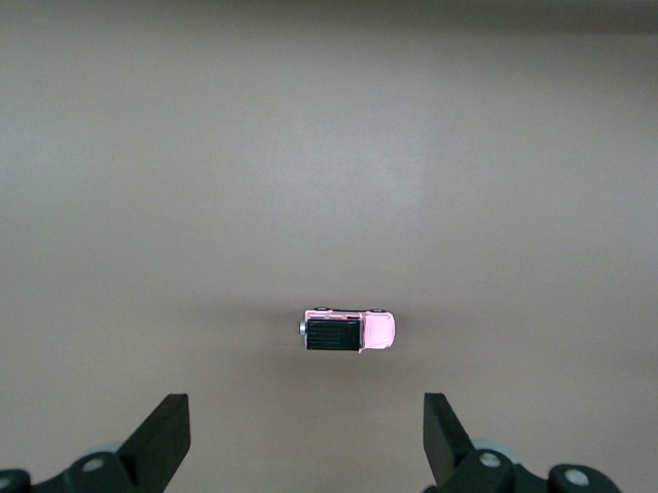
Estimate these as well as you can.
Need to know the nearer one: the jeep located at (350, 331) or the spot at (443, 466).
The spot at (443, 466).
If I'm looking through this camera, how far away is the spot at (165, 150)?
56.8 cm.
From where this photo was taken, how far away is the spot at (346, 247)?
57.1 cm.
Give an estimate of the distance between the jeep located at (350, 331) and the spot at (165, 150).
36.6 cm.
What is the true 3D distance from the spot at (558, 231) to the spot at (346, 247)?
30.1 cm.
